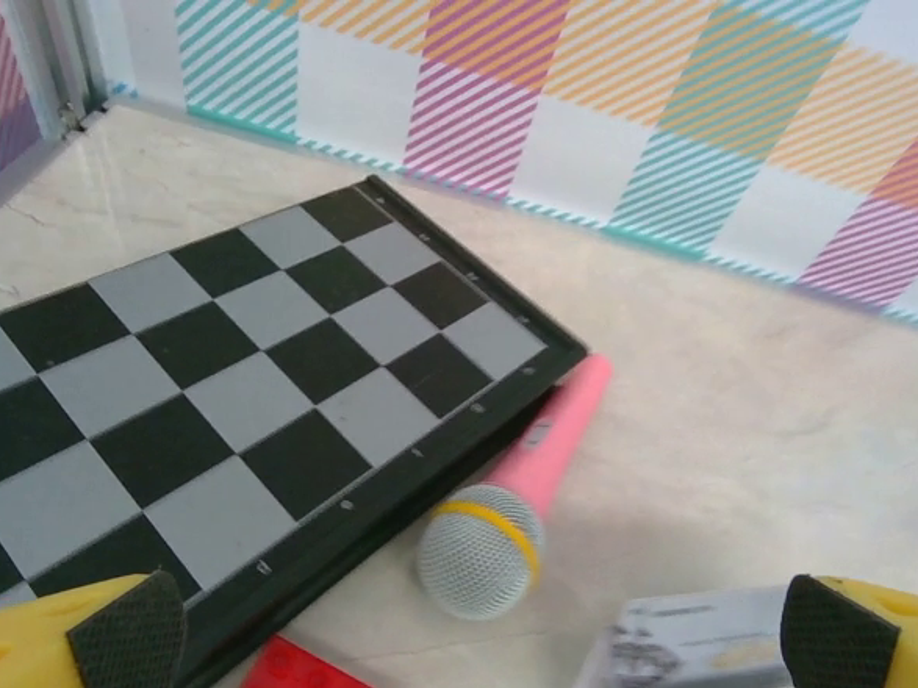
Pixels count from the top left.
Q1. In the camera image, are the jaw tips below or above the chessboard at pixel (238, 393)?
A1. below

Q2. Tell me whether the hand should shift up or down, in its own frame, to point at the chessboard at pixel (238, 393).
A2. down

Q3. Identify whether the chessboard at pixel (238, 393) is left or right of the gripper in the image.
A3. left

